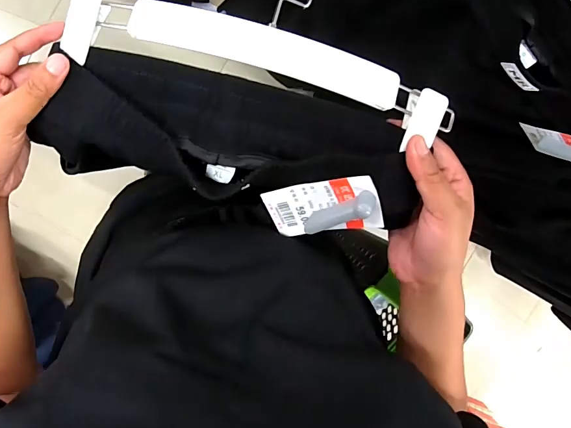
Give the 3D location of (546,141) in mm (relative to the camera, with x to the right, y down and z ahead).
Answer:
(261, -75, 329)

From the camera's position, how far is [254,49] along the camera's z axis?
26.7 centimetres

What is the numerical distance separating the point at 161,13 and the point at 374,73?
0.522 feet

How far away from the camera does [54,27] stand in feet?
0.77

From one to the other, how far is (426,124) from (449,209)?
0.212ft

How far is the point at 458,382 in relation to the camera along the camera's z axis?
0.35 m

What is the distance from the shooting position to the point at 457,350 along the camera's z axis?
1.102 ft

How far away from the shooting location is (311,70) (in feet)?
0.90

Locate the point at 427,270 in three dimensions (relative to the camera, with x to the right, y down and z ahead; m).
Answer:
(0.112, 0.041, 0.297)

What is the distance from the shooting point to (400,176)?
293 mm

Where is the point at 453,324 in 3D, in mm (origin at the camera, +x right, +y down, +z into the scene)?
(150, 91, 319)

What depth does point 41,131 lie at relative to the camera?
0.823 ft

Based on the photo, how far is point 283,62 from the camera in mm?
270

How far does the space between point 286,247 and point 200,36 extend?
0.568 ft

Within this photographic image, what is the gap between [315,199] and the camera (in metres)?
0.31
